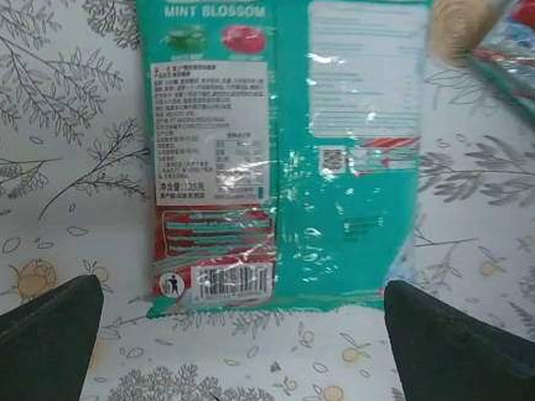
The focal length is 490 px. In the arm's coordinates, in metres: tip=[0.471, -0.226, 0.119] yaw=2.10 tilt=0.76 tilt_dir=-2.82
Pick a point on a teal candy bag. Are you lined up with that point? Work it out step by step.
Teal candy bag: pixel (284, 45)
Going straight down, the gripper lands at: (215, 252)
Error right in the picture ≈ 0.030 m
Error up in the picture ≈ 0.088 m
Picture right, in the arm's axes = (cos(yaw), sin(yaw)) = (cos(2.10), sin(2.10)) = (-0.505, 0.863)
Picture up, in the arm's axes = (-sin(yaw), cos(yaw)) = (-0.863, -0.505)
Move = error right × picture right + error up × picture up = 0.030 × (-0.505, 0.863) + 0.088 × (-0.863, -0.505) = (-0.091, -0.019) m
Goal = tip + move = (0.471, -0.226) + (-0.091, -0.019) = (0.380, -0.245) m
Distance to move = √((-0.091)² + (-0.019)²) = 0.093 m
Lined up (within 0.02 m)? 0.093 ≥ 0.02, so no
